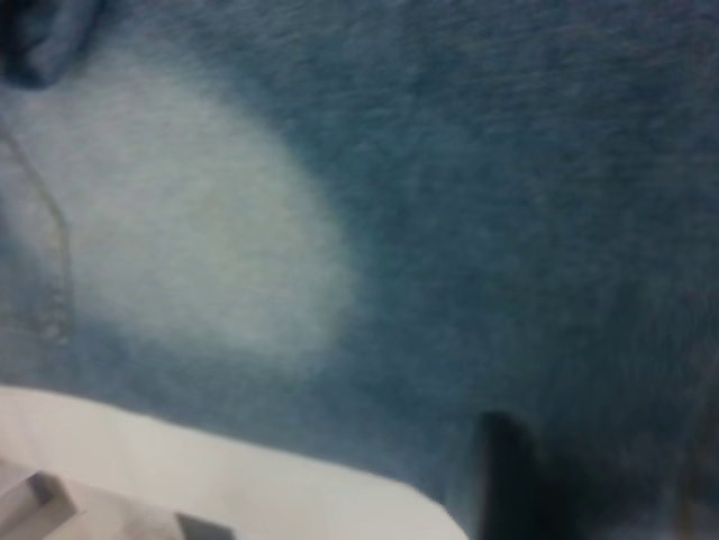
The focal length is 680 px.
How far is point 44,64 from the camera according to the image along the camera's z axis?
18.6 cm

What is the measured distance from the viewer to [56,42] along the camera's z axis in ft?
0.590
